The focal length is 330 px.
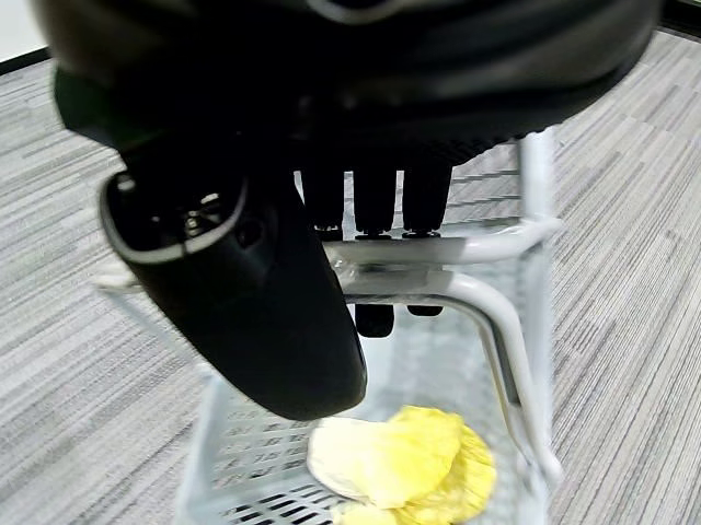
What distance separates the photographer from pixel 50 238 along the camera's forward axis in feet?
2.92

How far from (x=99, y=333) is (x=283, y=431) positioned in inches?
24.19

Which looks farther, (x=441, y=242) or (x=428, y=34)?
(x=441, y=242)

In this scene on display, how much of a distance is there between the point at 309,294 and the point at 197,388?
653 millimetres

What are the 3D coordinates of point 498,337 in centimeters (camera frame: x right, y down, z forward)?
(6.3, 2.7, 14.0)

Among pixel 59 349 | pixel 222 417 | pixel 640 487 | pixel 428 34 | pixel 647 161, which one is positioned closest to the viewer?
pixel 428 34

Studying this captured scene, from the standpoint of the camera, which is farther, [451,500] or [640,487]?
[640,487]

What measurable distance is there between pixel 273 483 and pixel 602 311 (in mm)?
712

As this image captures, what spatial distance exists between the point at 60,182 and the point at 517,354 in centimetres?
137.6

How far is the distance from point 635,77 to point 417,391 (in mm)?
1695

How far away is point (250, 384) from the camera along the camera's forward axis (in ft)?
0.26

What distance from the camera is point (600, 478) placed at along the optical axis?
505mm

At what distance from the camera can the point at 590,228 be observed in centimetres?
82.3

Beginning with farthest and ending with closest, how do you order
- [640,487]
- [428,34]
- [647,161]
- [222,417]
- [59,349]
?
[647,161] > [59,349] > [640,487] > [222,417] > [428,34]

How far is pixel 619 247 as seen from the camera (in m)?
0.78

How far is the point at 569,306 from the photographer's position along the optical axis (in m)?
0.69

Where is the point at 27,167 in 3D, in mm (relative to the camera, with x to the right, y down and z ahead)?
(-1082, -354, 1107)

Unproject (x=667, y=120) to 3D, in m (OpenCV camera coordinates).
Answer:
(1.085, -0.518, 1.111)

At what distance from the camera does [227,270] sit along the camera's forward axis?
0.192 feet

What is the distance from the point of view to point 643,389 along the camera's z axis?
57.9 centimetres

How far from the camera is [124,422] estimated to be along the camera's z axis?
1.938 feet

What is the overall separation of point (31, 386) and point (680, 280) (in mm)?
1357

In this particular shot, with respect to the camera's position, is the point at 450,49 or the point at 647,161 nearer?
the point at 450,49
